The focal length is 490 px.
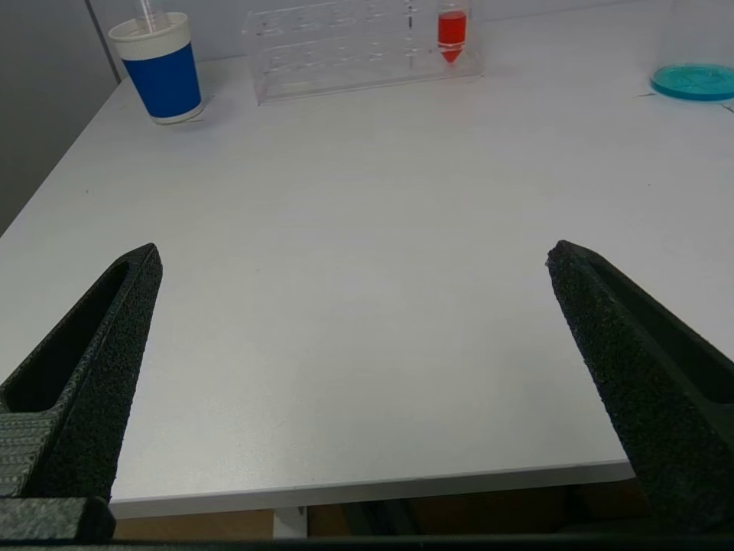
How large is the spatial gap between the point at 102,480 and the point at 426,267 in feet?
0.819

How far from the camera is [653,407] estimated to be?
0.285ft

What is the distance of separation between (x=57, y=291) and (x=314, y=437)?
0.223 meters

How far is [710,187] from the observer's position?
1.155 ft

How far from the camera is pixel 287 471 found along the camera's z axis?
22.2 cm

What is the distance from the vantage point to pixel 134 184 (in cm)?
42.6

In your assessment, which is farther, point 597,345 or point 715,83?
point 715,83

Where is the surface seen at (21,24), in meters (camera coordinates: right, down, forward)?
(-0.496, -0.360, 0.656)

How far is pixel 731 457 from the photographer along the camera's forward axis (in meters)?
0.071

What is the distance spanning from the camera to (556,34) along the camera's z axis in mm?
596

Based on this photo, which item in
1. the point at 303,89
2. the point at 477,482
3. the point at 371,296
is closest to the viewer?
the point at 477,482

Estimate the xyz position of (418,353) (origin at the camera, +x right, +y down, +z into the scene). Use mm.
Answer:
(27, 41, 266)

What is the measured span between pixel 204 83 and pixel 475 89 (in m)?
0.330

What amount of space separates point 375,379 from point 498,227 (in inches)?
5.67

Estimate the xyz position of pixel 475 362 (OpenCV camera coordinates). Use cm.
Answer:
(5.5, 4.4, 26.0)

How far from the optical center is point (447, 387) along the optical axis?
9.80 inches

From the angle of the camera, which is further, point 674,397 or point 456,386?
point 456,386

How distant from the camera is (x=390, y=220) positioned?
353mm

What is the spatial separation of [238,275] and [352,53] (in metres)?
0.344

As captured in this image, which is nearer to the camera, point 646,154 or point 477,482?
point 477,482

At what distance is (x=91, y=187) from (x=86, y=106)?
16.58 inches

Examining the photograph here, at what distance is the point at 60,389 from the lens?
0.078 metres

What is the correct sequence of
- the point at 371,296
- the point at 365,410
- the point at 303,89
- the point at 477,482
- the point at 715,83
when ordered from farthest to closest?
1. the point at 303,89
2. the point at 715,83
3. the point at 371,296
4. the point at 365,410
5. the point at 477,482
